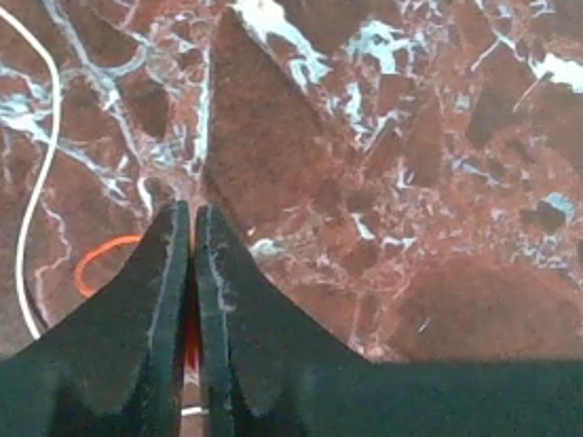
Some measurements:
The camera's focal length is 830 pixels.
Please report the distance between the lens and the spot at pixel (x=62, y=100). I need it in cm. The camera is 31.3 centimeters from the spot at pixel (x=62, y=100).
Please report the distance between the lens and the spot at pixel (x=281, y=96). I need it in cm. The camera is 34.8 centimeters from the spot at pixel (x=281, y=96).
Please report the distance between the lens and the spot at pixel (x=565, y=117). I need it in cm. The camera is 40.3 centimeters from the spot at pixel (x=565, y=117).
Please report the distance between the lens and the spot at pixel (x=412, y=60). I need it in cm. The camera is 37.0 centimeters from the spot at pixel (x=412, y=60).
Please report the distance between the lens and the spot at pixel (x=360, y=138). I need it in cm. The camera is 36.4 centimeters from the spot at pixel (x=360, y=138).
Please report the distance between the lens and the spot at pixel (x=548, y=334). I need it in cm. The camera is 41.0 centimeters from the spot at pixel (x=548, y=334).
